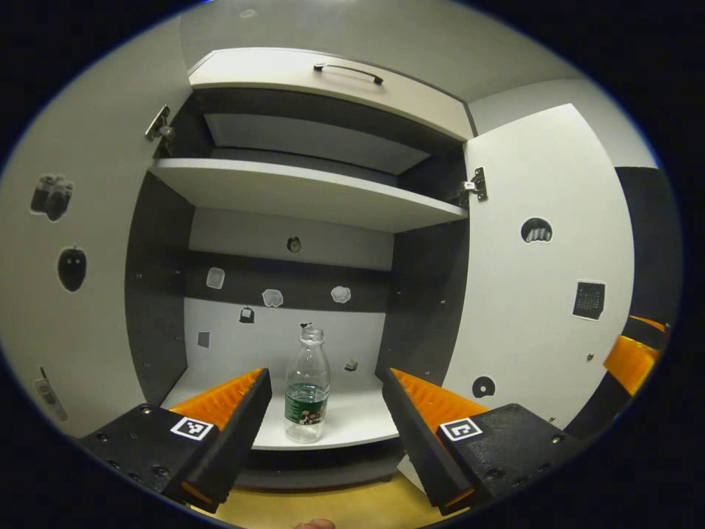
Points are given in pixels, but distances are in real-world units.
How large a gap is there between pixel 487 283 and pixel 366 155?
390 mm

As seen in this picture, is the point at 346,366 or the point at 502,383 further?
the point at 346,366

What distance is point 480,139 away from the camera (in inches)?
11.87

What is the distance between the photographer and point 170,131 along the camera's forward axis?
180 mm

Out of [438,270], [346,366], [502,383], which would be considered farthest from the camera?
[346,366]

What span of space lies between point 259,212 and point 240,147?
0.662ft

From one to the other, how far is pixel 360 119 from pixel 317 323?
47.5cm

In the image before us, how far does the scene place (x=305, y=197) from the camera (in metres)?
0.345

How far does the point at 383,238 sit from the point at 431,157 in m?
0.247

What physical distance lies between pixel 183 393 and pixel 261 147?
617 mm

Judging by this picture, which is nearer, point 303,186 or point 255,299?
point 303,186

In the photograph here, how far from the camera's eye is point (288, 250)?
19.31 inches

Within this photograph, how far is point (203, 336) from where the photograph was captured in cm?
42.6

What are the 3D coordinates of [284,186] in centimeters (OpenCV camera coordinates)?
(-9.1, -12.2, 29.6)

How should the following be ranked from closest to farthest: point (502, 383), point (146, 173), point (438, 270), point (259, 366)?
point (146, 173) < point (502, 383) < point (438, 270) < point (259, 366)

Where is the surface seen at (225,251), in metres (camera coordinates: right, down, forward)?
(-0.270, -0.032, 0.447)

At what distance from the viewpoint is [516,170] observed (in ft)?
0.800

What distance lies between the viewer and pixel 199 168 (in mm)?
220

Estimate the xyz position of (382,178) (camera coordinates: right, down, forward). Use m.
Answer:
(0.079, -0.245, 0.552)

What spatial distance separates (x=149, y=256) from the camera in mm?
238

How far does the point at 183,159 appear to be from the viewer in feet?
0.689

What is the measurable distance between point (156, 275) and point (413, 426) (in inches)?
15.09
